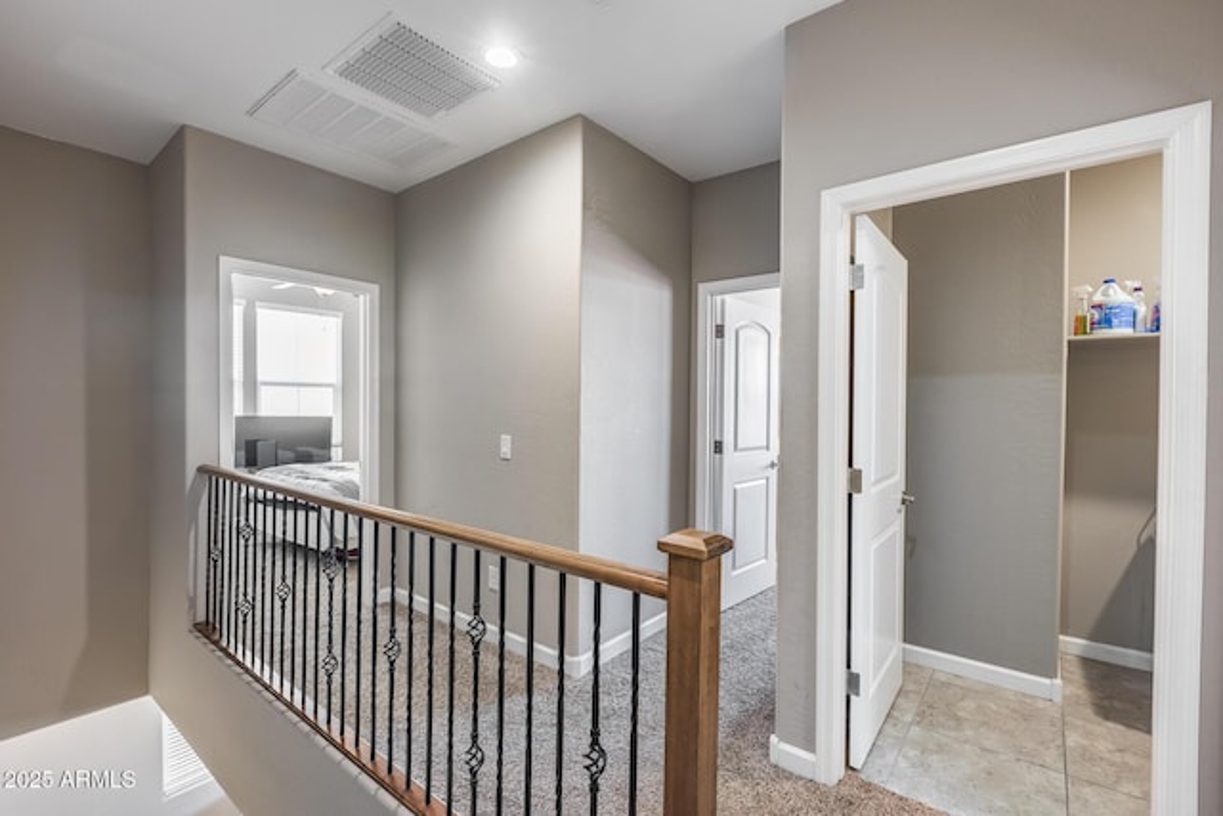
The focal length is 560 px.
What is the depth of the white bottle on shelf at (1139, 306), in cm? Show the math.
Opposite edges: (1133, 280), (1143, 333)
True size ≈ 25.3 cm
Size in the image = √((1143 − 1133)² + (333 − 280)²) = 54 px
Depth = focal length × true size ÷ size in the image = 560 × 25.3 ÷ 54 = 262.4 cm
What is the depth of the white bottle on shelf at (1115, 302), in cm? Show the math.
Opposite edges: (1112, 278), (1112, 334)
True size ≈ 26.1 cm
Size in the image = 334 − 278 = 56 px
Depth = focal length × true size ÷ size in the image = 560 × 26.1 ÷ 56 = 261.0 cm
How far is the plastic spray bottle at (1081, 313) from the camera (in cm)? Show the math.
Opposite edges: (1083, 284), (1080, 336)
True size ≈ 25.6 cm
Size in the image = √((1083 − 1080)² + (336 − 284)²) = 52 px
Depth = focal length × true size ÷ size in the image = 560 × 25.6 ÷ 52 = 275.7 cm
